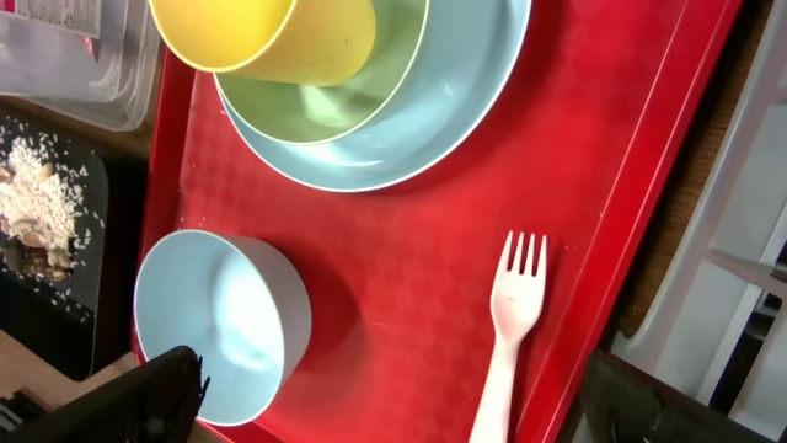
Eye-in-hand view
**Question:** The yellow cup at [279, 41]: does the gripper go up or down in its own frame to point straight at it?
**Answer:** up

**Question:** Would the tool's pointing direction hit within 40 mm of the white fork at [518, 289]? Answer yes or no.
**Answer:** no

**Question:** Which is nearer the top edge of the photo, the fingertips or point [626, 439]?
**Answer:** the fingertips

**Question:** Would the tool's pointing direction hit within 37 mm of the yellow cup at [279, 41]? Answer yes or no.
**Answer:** no

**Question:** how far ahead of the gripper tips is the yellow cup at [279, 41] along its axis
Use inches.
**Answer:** 3.3 in

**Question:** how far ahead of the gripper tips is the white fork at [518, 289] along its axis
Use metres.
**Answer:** 0.098 m

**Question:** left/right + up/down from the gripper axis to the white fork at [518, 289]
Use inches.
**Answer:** right: 2.5 in, then down: 1.8 in

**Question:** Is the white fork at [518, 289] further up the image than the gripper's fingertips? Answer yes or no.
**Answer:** yes

